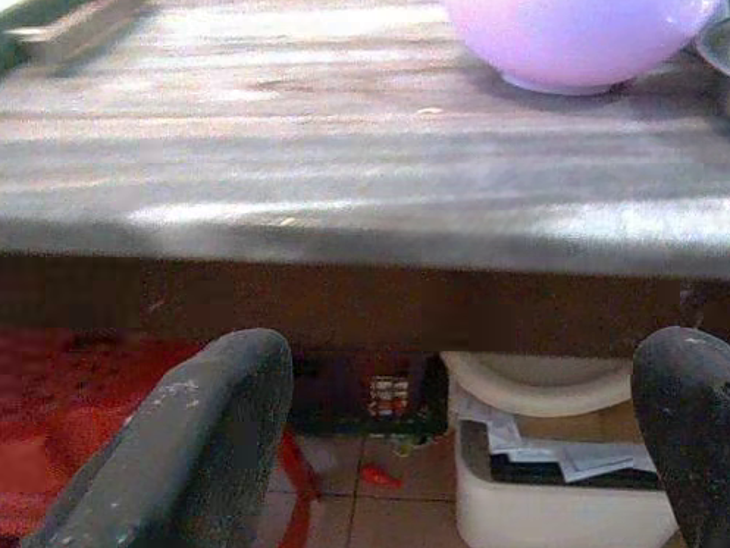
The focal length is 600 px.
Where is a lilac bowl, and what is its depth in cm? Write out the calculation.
Position in the image: (583, 27)
Edge pixels: (457, 35), (696, 35)
Apparent size = 696 - 457 = 239 px
Physical size: about 10.5 cm
Depth = focal length * physical size / apparent size = 600 * 10.5 / 239 = 26.4 cm
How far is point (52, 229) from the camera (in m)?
0.212
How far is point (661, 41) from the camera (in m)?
0.253
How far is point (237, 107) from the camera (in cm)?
27.2
